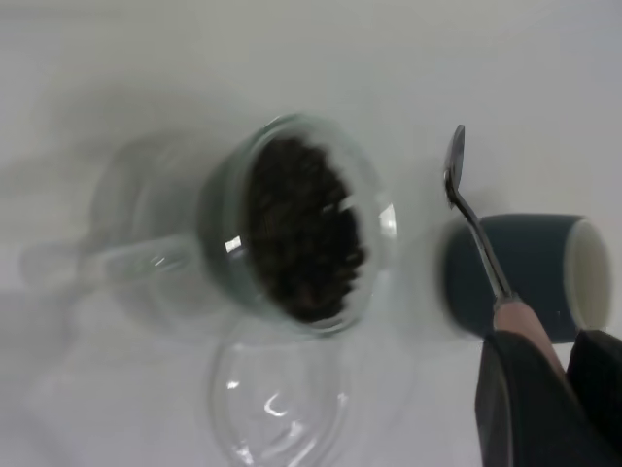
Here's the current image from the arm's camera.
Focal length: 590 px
Input: Compute the depth of pixel 273,106 in camera coordinates.
[1] 333 millimeters [2] 683 millimeters
Output: 1
Input: Need depth of pixel 240,174 from the camera.
[1] 215 millimeters [2] 100 millimeters [3] 46 millimeters [4] 21 millimeters
Output: 1
Input: Does pixel 244,76 lie farther from the camera than pixel 429,152?
[1] Yes [2] No
Output: 2
Input: Which is the closer of the two, pixel 205,358 or pixel 64,220?
[1] pixel 205,358 [2] pixel 64,220
Output: 2
Input: camera to pixel 59,198 distance pls
[1] 244 millimeters [2] 75 millimeters [3] 135 millimeters [4] 41 millimeters
Output: 1
